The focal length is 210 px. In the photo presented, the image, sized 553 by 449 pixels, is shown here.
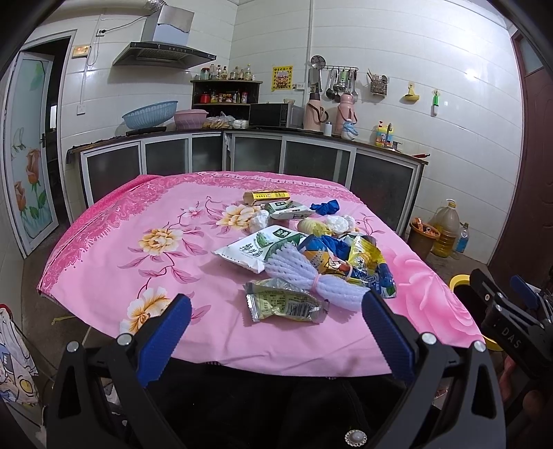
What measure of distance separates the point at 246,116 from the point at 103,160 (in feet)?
5.697

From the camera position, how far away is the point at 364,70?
1432 mm

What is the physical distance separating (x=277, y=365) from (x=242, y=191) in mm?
552

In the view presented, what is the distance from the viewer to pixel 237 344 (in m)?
0.209

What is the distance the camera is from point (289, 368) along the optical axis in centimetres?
19.7

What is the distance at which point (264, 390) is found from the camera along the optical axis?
18.0cm

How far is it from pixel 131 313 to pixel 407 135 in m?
2.143

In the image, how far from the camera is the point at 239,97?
85.19 inches

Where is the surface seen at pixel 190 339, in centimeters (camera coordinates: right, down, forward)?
(-9.7, 11.7, 20.5)

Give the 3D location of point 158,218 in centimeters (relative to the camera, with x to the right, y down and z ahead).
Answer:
(-28.1, -4.1, 45.0)

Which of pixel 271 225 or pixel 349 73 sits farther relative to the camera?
pixel 349 73

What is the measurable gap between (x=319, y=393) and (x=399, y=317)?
0.546ft

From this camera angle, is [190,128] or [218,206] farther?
[190,128]

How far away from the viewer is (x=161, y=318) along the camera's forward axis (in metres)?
0.082

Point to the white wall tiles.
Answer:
(471,74)

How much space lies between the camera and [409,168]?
46.95 inches

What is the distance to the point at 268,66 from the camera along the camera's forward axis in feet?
6.175

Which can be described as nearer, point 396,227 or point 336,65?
point 396,227
